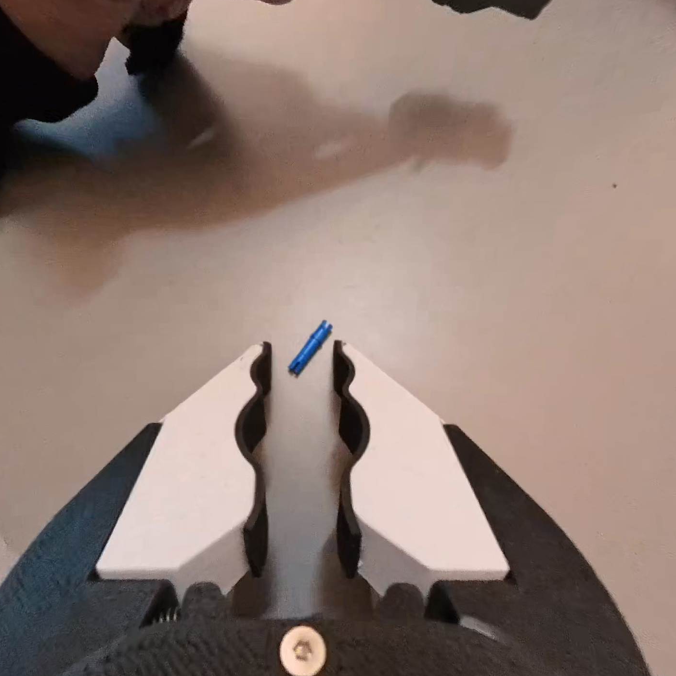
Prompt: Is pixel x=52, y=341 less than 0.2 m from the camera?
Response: yes

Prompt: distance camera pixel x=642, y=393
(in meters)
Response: Pixel x=642, y=393 has a depth from the camera of 0.157 m.

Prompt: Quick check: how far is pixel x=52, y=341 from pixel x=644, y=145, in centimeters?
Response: The distance separating pixel x=52, y=341 and pixel x=644, y=145 is roughly 27.2 cm.

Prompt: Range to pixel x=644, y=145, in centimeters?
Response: The range from the camera to pixel x=644, y=145 is 19.8 cm.

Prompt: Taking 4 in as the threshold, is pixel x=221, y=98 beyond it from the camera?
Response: yes

